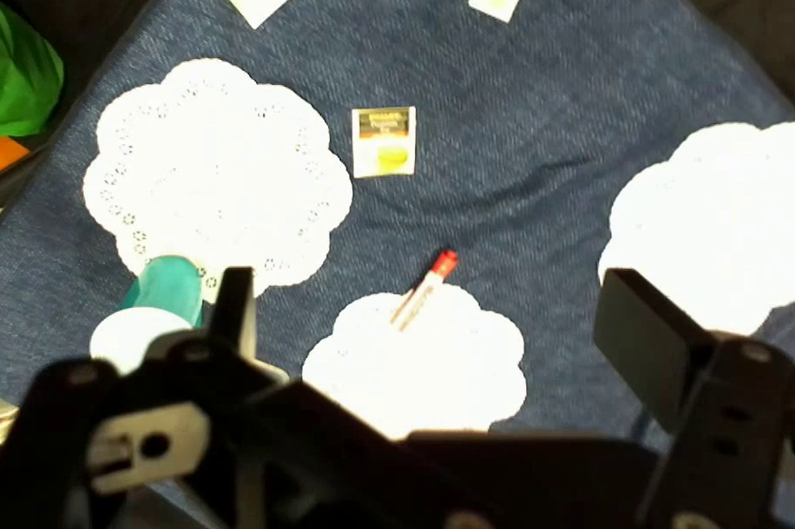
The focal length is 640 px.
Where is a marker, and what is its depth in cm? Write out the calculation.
Position in the image: (424, 293)
Edges: (394, 328), (454, 251)
Apparent size = √((454 − 394)² + (328 − 251)²) = 98 px
Physical size ≈ 10.1 cm
Distance from the camera = focal length × physical size ÷ apparent size = 640 × 10.1 ÷ 98 = 66.0 cm
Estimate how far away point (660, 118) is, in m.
0.594
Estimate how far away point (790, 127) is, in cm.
59.9
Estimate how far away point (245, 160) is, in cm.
58.6
